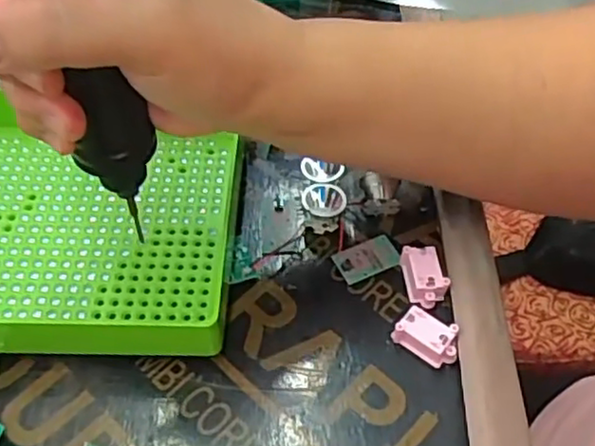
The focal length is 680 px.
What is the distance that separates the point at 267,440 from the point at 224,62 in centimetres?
16.5

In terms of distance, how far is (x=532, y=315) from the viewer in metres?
0.634

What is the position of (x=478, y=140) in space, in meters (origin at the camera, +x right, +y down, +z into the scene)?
(0.079, -0.036, 0.294)

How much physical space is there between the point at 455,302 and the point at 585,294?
381 mm

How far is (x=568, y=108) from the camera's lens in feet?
0.972

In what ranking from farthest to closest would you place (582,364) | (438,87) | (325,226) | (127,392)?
(582,364)
(325,226)
(127,392)
(438,87)

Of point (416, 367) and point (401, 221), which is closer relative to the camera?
point (416, 367)

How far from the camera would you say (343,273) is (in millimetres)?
345

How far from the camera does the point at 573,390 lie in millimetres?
441

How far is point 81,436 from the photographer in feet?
0.987

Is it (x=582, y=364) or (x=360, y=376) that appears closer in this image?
(x=360, y=376)

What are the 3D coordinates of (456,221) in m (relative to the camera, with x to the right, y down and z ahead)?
(0.084, -0.001, 0.354)

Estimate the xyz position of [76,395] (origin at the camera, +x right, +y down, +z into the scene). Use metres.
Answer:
(-0.101, 0.079, 0.313)

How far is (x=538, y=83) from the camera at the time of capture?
0.292 metres

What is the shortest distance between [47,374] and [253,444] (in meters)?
0.103

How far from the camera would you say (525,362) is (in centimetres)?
61.5

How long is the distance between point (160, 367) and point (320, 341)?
3.01 inches

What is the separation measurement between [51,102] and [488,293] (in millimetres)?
214

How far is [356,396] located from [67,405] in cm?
13.1

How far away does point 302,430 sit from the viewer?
0.300 metres

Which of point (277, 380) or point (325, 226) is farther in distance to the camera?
point (325, 226)

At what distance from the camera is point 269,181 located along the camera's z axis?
0.389 m

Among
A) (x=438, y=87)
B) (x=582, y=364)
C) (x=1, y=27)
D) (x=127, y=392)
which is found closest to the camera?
(x=1, y=27)
